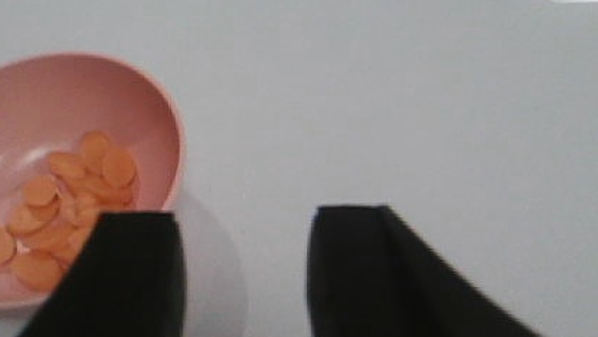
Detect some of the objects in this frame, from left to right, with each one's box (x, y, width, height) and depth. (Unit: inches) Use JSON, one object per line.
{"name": "orange carrot slice", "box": [6, 201, 53, 35], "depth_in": 13.6}
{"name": "orange carrot slice", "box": [10, 251, 53, 40], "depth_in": 12.8}
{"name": "orange carrot slice", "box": [20, 221, 54, 32], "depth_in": 13.4}
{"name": "orange carrot slice", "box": [21, 174, 38, 33], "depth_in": 13.8}
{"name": "orange carrot slice", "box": [47, 151, 40, 27], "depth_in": 14.2}
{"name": "orange carrot slice", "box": [53, 223, 41, 44], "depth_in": 13.2}
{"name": "orange carrot slice", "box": [60, 191, 38, 36], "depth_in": 13.4}
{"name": "orange carrot slice", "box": [61, 174, 35, 22], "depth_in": 13.8}
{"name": "orange carrot slice", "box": [78, 130, 35, 44], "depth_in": 14.4}
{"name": "orange carrot slice", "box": [86, 176, 47, 28], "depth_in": 13.4}
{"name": "orange carrot slice", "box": [101, 146, 36, 42], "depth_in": 13.9}

